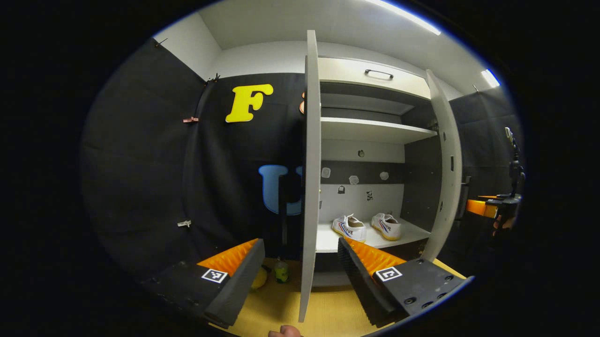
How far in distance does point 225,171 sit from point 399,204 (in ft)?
3.248

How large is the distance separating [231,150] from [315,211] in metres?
0.803

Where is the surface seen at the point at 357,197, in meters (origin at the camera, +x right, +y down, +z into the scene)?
(0.274, 0.151, 0.665)

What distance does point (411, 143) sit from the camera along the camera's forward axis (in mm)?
578

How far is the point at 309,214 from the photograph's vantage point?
0.516 ft

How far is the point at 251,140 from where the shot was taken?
0.831 m

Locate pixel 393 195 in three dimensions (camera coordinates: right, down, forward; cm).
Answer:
(47.7, 15.2, 65.2)

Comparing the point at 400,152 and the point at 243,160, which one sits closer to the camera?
the point at 400,152

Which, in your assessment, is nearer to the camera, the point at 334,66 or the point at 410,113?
the point at 334,66

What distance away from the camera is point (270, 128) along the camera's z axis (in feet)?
2.766

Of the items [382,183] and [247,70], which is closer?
[382,183]

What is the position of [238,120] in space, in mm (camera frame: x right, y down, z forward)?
(-384, -350, 835)

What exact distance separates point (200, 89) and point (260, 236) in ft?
4.114

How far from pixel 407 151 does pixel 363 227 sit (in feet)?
1.629

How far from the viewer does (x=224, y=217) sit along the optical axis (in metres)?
0.776

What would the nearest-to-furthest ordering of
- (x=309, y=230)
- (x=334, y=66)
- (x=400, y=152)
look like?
(x=309, y=230), (x=334, y=66), (x=400, y=152)

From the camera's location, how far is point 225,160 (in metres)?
0.805

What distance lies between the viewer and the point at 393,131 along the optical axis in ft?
1.548

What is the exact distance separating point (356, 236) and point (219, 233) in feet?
2.577

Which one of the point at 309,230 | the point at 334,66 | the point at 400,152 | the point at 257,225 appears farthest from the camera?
the point at 257,225

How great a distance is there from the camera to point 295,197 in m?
0.840

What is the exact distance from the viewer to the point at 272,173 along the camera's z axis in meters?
0.831

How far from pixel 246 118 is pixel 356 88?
0.668 metres
